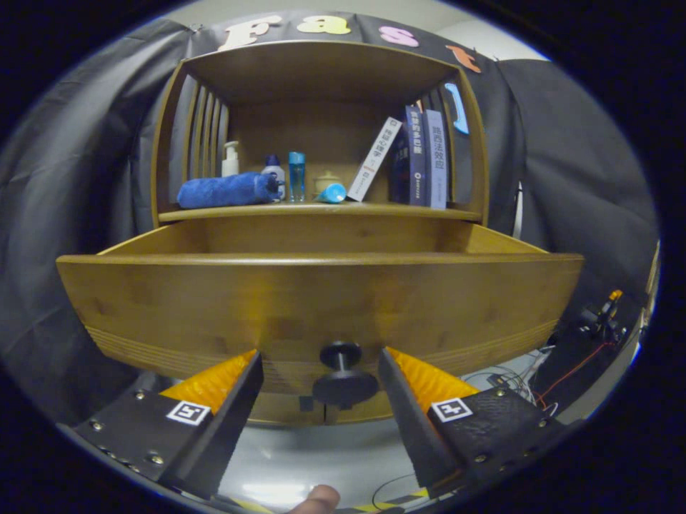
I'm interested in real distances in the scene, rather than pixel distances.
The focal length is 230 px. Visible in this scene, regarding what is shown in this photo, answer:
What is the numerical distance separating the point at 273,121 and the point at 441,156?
479mm

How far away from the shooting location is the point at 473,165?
1.129 feet

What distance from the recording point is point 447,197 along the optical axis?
0.438 metres

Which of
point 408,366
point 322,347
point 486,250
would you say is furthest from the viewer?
point 486,250

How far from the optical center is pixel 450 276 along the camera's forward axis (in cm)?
13.6

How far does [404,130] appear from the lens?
44.4cm

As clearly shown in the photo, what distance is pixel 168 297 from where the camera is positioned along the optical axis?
4.77 inches

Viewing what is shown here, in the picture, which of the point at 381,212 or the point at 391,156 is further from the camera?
the point at 391,156

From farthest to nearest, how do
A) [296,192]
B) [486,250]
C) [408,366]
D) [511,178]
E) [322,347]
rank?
[511,178], [296,192], [486,250], [322,347], [408,366]

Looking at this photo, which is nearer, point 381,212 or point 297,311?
point 297,311

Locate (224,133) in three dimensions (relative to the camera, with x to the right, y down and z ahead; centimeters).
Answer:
(-31.7, -40.3, 50.3)

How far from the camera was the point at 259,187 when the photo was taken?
34.2 cm

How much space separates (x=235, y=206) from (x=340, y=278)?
0.284m

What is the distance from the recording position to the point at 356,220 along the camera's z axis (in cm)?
40.2

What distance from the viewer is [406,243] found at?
432mm

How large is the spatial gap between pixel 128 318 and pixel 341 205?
0.310 meters

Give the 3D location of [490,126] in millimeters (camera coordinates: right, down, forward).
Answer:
(652, -649, 698)

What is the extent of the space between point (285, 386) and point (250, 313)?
80mm

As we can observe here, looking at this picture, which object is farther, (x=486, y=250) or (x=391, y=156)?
(x=391, y=156)

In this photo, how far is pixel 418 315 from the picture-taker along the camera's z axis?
0.468 feet

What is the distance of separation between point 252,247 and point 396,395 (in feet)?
1.211

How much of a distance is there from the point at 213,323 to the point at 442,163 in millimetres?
479

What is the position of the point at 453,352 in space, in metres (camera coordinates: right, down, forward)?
(0.091, 0.086, 0.160)
